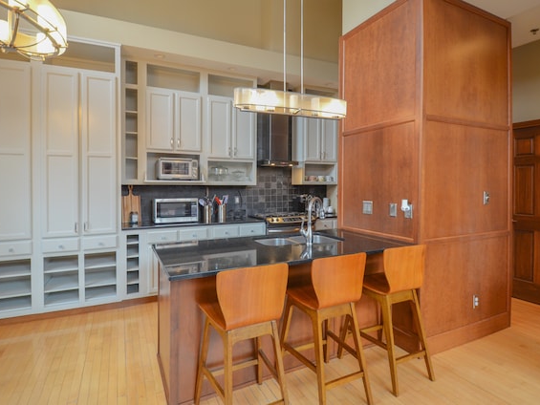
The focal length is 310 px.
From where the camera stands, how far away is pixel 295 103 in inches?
86.9

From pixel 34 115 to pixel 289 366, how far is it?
3.32m

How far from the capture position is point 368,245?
248 centimetres

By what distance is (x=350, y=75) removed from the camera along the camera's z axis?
3.10 m

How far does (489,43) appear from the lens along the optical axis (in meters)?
2.85

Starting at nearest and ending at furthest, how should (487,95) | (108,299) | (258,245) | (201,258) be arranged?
(201,258), (258,245), (487,95), (108,299)

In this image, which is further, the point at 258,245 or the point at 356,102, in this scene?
the point at 356,102

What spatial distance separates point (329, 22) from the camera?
498 centimetres

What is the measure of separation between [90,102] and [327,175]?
3.61 m

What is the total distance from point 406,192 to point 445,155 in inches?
17.3

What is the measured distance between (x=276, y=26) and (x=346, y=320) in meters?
3.99

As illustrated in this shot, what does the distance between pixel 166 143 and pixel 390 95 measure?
8.62ft

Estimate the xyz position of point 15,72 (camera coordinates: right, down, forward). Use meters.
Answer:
(-2.47, -1.27, 2.99)

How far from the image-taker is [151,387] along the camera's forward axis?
2122 millimetres

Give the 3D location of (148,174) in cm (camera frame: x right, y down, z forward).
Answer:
(-160, -37, 410)

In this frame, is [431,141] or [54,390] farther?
[431,141]

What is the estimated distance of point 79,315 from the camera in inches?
130

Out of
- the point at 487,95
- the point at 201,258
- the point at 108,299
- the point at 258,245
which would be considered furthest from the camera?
the point at 108,299

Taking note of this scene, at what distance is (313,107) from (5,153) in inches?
117

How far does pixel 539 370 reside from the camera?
238 cm

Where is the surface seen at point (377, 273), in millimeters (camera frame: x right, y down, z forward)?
(851, 567, 2536)

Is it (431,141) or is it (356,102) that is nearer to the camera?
(431,141)

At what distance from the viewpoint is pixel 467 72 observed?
8.85 ft
